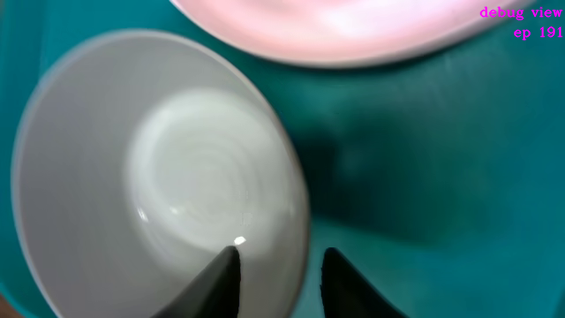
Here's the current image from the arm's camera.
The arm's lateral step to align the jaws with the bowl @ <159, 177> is 6.0 cm to the left.
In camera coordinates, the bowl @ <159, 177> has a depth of 14.2 cm.
